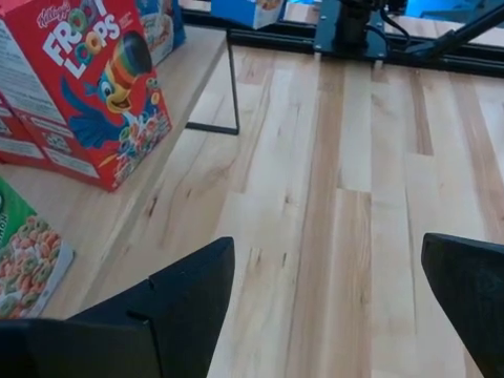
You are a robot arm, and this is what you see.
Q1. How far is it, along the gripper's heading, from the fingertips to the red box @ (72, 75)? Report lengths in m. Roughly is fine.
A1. 0.08 metres.

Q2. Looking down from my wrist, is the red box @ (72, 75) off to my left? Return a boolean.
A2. true

